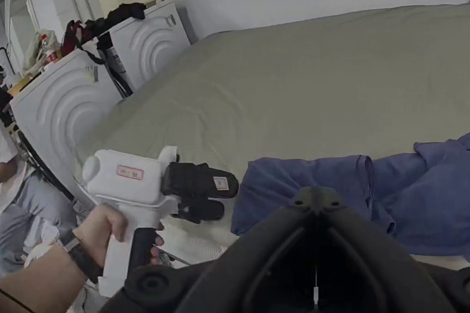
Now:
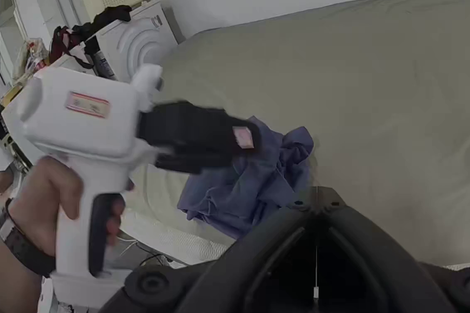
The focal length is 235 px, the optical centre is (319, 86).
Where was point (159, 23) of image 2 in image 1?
[173, 23]
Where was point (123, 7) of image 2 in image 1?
[137, 5]
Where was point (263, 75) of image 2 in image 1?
[276, 81]
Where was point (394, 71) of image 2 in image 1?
[407, 84]
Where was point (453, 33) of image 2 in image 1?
[466, 47]
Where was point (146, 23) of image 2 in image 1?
[160, 22]
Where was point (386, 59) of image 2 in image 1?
[399, 71]
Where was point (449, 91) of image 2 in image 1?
[461, 106]
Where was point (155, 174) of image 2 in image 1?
hidden
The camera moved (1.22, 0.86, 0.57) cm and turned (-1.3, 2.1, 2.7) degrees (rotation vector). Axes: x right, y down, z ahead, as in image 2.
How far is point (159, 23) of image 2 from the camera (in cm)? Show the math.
Same point in image 1: (173, 23)
Lens distortion: too large to triangulate
Depth by eye ~ 130.2 cm
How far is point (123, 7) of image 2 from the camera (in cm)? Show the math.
Same point in image 1: (137, 5)
Lens distortion: too large to triangulate
Depth by eye ~ 103.4 cm
